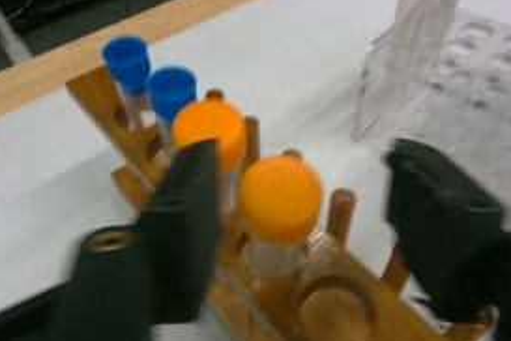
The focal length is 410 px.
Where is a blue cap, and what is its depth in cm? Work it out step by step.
Location: (126, 55)
Edge pixels: (122, 38), (133, 95)
Apparent size = √((133 - 122)² + (95 - 38)²) = 58 px
Real size ≈ 2.1 cm
Depth = focal length · real size / apparent size = 410 · 2.1 / 58 = 14.8 cm
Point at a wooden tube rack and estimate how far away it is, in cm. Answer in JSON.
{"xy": [345, 313], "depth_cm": 12.8}
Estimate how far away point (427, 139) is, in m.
0.24
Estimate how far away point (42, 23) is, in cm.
164.7
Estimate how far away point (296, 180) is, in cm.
9.1
